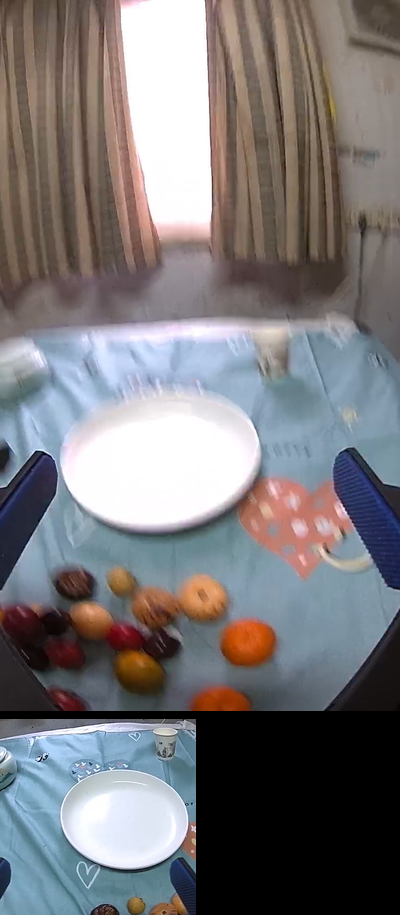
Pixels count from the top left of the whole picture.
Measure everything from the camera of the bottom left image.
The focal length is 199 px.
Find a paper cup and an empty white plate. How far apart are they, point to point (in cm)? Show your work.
Paper cup: pixel (164, 744), depth ≈ 51.0 cm
Empty white plate: pixel (123, 819), depth ≈ 40.2 cm
Offset across the image ≈ 24.1 cm
Depth offset = 51.0 - 40.2 = 10.8 cm
Distance = √(offset across the image² + depth offset²) = √(24.1² + 10.8²) = 26.4 cm
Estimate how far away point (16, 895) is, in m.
0.301
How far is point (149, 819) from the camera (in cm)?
39.8
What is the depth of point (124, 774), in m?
0.469
